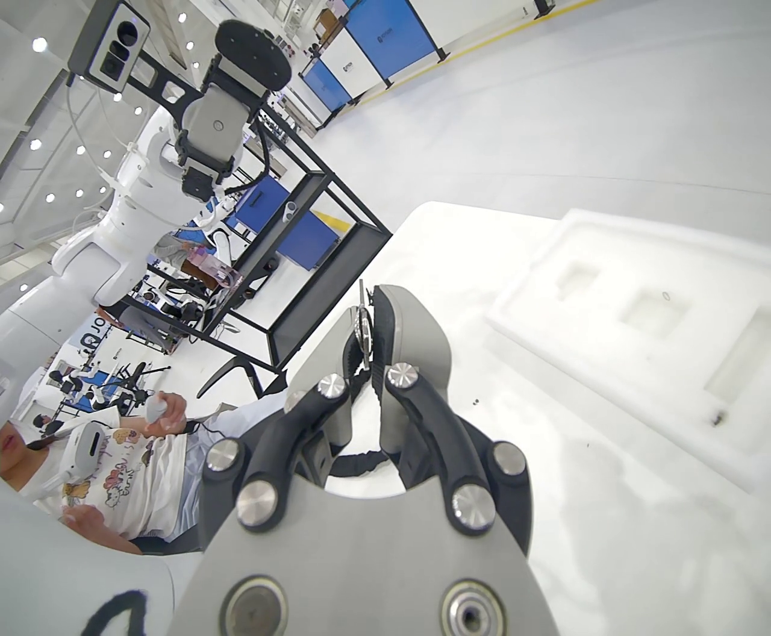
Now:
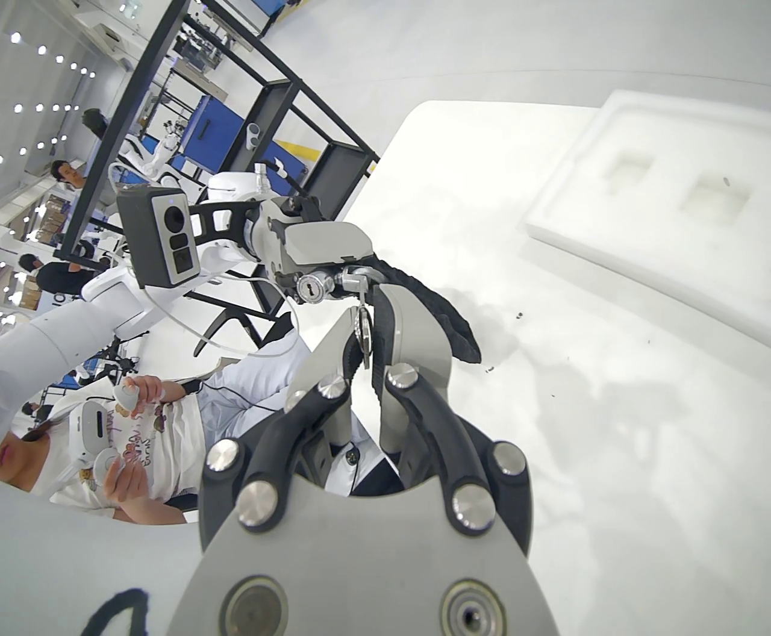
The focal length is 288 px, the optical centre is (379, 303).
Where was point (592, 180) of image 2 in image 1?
[546, 285]
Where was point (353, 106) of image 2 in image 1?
[388, 191]
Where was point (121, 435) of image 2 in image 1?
[110, 460]
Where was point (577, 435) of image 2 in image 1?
hidden
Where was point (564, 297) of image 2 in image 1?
[516, 389]
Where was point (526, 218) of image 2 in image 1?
[486, 314]
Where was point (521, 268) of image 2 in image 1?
[484, 356]
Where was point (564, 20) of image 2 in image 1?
[575, 134]
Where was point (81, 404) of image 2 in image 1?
[85, 423]
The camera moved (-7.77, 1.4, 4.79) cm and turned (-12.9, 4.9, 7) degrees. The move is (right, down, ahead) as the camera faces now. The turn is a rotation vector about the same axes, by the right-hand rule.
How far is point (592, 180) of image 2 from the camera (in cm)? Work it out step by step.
Same point in image 1: (546, 285)
Lens distortion: too large to triangulate
Depth by eye ≈ 33.9 cm
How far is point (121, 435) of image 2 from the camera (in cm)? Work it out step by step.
Same point in image 1: (110, 460)
Lens distortion: too large to triangulate
Depth by eye ≈ 64.9 cm
